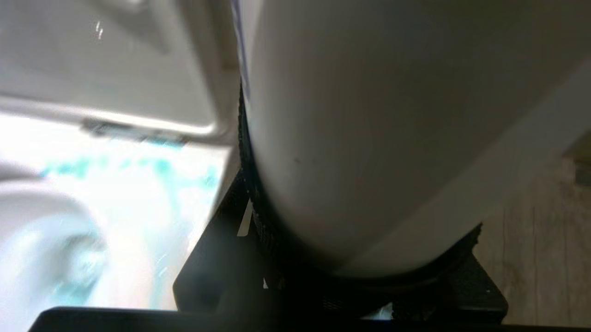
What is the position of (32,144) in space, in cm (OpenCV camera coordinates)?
(-27.5, -2.2, 30.3)

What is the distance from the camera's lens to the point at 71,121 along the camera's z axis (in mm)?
300

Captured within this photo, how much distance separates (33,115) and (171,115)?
0.511ft

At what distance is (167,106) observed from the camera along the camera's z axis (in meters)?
0.26

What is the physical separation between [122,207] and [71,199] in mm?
51

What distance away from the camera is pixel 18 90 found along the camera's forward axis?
0.27 meters

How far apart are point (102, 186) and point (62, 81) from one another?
10.5cm

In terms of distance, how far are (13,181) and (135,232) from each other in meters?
0.14

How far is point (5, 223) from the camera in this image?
288 millimetres

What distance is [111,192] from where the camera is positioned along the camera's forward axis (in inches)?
11.81

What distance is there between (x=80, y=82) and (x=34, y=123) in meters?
0.11

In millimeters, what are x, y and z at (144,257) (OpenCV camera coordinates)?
(-150, 91, 289)

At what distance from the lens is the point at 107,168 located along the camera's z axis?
305 mm

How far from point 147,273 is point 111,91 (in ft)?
0.57

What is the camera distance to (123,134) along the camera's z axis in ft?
0.99

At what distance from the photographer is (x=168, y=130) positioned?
292mm

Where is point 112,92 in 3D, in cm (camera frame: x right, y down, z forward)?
(-16.1, -6.4, 25.7)

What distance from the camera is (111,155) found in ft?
1.01
